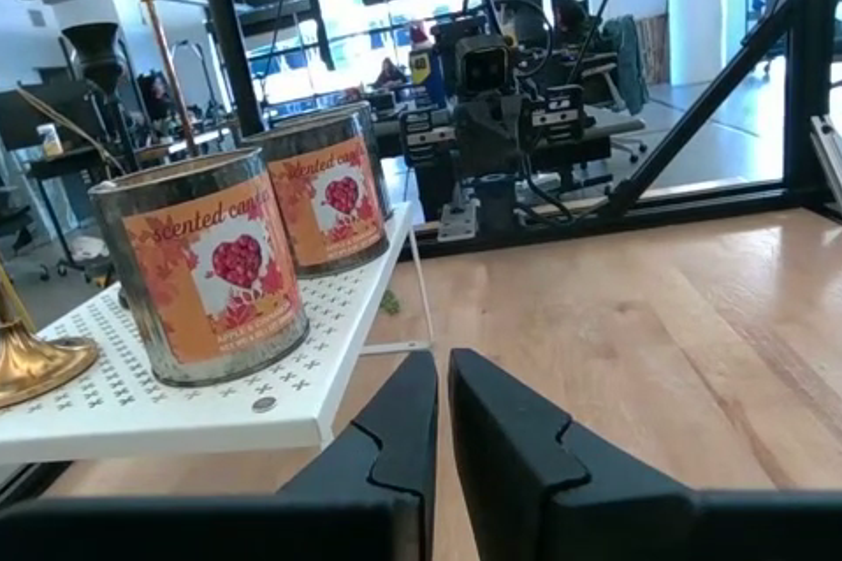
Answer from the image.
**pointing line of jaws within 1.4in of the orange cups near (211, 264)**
no

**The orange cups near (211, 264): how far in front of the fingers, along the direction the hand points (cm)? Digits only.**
11.5

